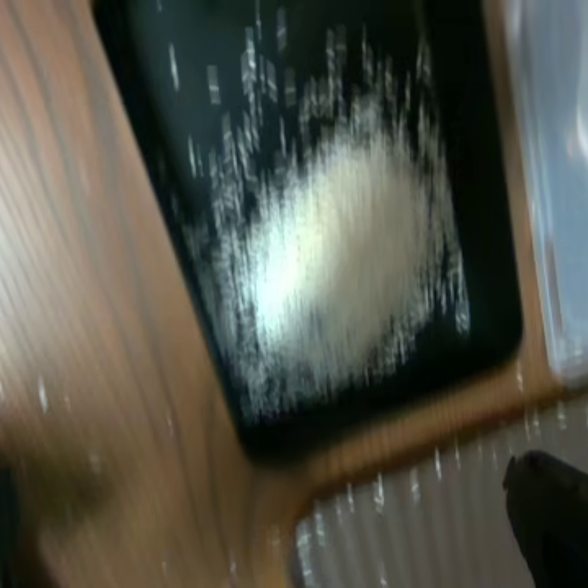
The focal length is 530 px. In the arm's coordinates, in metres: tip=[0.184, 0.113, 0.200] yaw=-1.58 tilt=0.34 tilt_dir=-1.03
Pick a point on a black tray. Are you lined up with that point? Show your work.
Black tray: at (193, 31)
Going straight down, the gripper lands at: (144, 252)
Gap right in the image ≈ 0.030 m
Gap up in the image ≈ 0.113 m
Image right, in the arm's axes = (cos(yaw), sin(yaw)) = (cos(-1.58), sin(-1.58)) = (-0.009, -1.000)
Image up, in the arm's axes = (-sin(yaw), cos(yaw)) = (1.000, -0.009)
Move = gap right × image right + gap up × image up = 0.030 × (-0.009, -1.000) + 0.113 × (1.000, -0.009) = (0.113, -0.031) m
Target = tip + move = (0.184, 0.113) + (0.113, -0.031) = (0.297, 0.082) m
Distance to move = √(0.113² + (-0.031)²) = 0.117 m
Lined up (within 0.02 m)? 0.117 ≥ 0.02, so no
